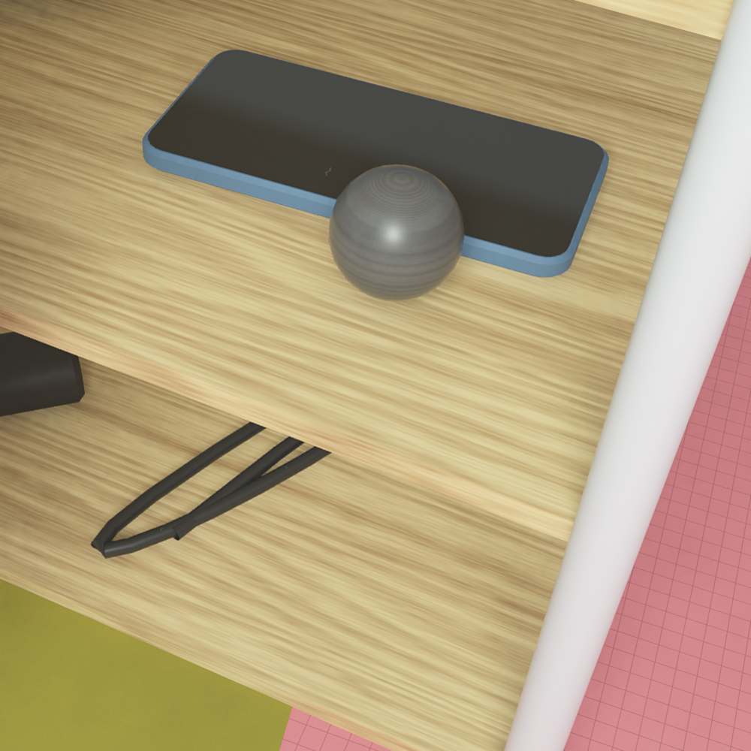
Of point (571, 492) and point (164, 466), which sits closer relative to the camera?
point (571, 492)

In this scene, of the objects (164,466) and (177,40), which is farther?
(164,466)

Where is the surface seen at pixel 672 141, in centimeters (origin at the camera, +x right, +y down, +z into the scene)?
(10.6, -8.4, 43.4)

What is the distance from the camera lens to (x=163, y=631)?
45.0 centimetres

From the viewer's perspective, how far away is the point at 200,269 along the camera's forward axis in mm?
369

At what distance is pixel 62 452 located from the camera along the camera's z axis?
505 mm

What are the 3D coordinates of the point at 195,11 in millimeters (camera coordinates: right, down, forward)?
(-70, -142, 474)

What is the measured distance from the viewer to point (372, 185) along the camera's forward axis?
0.34 meters

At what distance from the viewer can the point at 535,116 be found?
1.440 ft

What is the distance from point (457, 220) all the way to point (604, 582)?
10.9 cm

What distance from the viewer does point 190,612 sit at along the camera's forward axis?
1.496 ft

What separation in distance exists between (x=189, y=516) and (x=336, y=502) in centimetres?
6.0

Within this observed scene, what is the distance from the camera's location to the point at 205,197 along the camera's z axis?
15.50 inches

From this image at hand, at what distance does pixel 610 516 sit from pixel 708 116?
0.360 feet

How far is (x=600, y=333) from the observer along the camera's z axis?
36.1cm

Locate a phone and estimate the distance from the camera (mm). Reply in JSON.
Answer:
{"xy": [367, 125], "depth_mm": 413}

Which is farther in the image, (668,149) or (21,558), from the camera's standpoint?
(21,558)

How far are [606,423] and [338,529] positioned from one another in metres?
0.22
